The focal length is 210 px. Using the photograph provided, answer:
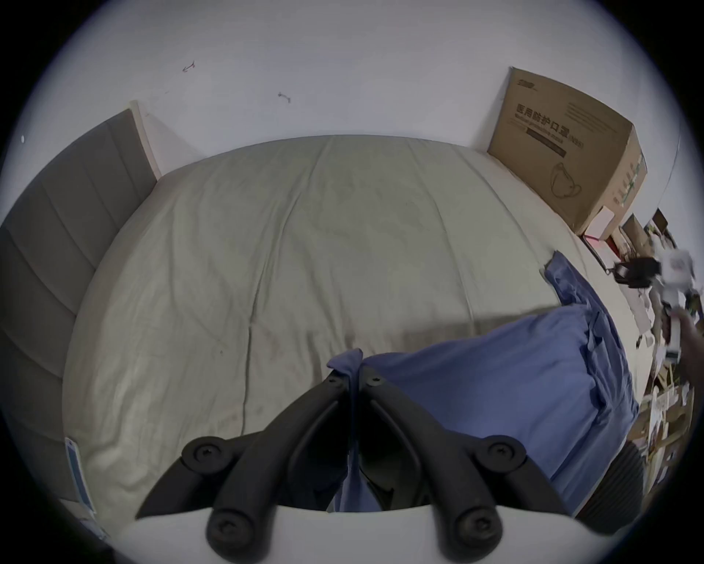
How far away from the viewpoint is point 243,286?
0.249 m

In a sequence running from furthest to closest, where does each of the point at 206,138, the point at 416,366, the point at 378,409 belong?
1. the point at 206,138
2. the point at 416,366
3. the point at 378,409

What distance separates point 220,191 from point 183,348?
380mm

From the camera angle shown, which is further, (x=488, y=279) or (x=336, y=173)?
(x=336, y=173)

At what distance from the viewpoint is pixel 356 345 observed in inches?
8.35

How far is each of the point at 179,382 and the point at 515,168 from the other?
1191 millimetres

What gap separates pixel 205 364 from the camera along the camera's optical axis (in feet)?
0.612

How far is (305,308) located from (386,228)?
181mm

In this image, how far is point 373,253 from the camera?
0.289 metres

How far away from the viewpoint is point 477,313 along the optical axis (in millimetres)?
238

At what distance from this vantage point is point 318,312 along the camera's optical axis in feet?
0.765

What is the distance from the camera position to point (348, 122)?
62.8 cm

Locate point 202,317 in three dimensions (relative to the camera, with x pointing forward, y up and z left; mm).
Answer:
(220, -43, 191)

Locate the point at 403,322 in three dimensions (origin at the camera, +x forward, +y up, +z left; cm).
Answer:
(23.0, -4.4, -5.8)

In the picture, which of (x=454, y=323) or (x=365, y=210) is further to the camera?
(x=365, y=210)

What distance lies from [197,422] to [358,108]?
2.994 ft

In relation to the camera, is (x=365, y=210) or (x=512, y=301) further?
(x=365, y=210)

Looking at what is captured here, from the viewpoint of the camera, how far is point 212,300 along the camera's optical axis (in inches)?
9.23

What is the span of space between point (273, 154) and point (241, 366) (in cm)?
59.9

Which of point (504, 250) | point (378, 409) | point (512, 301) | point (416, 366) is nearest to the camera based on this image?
point (378, 409)

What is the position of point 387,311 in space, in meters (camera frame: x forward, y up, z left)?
(0.237, -0.033, -0.040)

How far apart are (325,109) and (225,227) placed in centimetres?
58.9

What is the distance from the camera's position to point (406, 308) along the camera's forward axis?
0.239m
